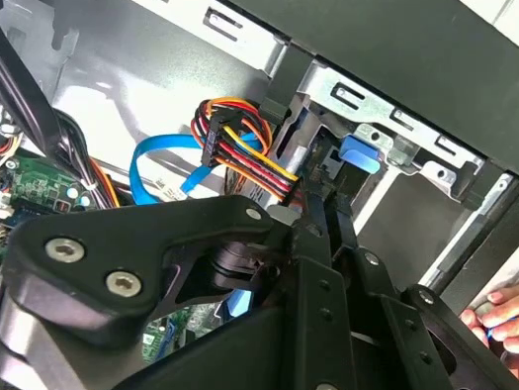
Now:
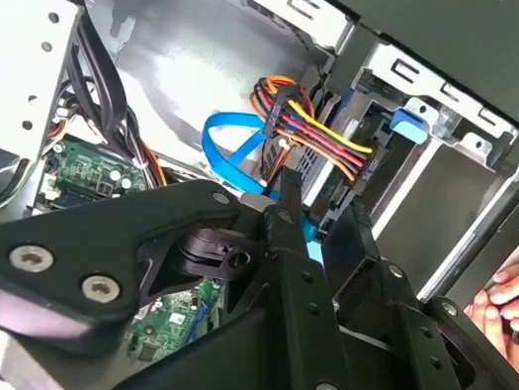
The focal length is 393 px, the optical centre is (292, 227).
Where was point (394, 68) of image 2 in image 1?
[335, 93]
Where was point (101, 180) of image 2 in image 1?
[58, 198]
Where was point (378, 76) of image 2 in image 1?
[316, 101]
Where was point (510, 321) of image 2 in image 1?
[502, 342]
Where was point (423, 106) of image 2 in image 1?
[375, 132]
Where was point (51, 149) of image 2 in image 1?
[3, 166]
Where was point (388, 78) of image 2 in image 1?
[328, 104]
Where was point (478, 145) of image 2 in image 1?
[441, 174]
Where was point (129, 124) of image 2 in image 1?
[74, 142]
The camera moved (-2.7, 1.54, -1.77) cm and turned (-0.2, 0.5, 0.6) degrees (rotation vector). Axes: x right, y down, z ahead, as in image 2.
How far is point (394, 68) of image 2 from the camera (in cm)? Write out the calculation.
Same point in image 1: (335, 93)
Lens distortion: small
Corrected for the turn = (335, 93) rotated by (0.2, -0.5, -0.6) degrees = (330, 91)
Shift in x = 330 - 394 = -64 px
Pixels from centre = 330 - 292 = 38 px
Depth = (focal length * move right - pixels from centre * move ahead) / shift = (393 * (-2.7) - 38 * (-1.77)) / (-64) = (-1061.1 - (-67.26)) / (-64) = -993.84 / (-64) = 15.5 cm
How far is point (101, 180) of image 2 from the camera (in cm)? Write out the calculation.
Same point in image 1: (58, 198)
Lens distortion: small
Corrected for the turn = (58, 198) rotated by (0.2, -0.5, -0.6) degrees = (53, 199)
Shift in x = 53 - 101 = -48 px
Pixels from centre = 53 - 292 = -239 px
Depth = (focal length * move right - pixels from centre * move ahead) / shift = (393 * (-2.7) - (-239) * (-1.77)) / (-48) = (-1061.1 - 423.03) / (-48) = -1484.13 / (-48) = 30.9 cm
